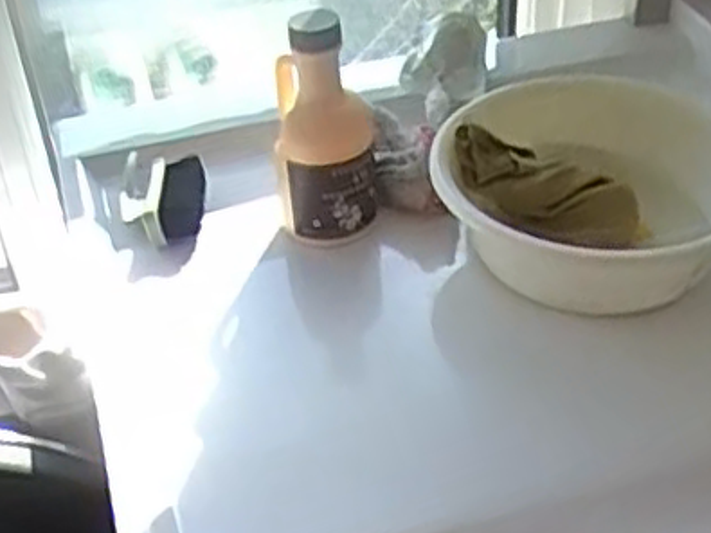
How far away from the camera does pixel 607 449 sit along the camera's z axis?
0.790m

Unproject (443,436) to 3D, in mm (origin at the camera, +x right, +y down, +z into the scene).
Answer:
(70, 135, 853)

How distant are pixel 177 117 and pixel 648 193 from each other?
0.534m

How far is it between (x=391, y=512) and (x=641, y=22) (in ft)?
1.689

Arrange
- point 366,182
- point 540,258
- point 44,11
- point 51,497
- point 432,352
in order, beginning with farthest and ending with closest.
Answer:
point 44,11 → point 51,497 → point 432,352 → point 366,182 → point 540,258

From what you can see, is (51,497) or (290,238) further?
(51,497)

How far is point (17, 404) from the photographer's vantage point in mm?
1069

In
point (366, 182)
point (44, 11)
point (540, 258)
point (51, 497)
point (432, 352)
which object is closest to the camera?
point (540, 258)

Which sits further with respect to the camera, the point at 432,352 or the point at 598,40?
the point at 598,40

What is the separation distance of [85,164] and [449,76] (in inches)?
12.74

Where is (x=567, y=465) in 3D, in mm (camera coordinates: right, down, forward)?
(159, 149, 805)

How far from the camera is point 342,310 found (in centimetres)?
87.0

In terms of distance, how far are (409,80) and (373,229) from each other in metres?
0.194

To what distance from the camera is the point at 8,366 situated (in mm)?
1044

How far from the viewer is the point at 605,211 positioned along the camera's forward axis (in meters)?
0.751

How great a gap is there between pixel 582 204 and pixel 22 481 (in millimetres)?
554

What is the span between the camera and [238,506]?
2.603ft

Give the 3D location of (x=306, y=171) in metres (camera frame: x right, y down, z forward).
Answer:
(-0.034, -0.067, 0.769)

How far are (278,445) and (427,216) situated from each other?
207mm

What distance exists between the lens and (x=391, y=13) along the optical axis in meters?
1.272

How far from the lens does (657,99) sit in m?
0.799

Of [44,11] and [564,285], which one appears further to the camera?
[44,11]

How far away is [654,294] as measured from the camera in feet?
2.341
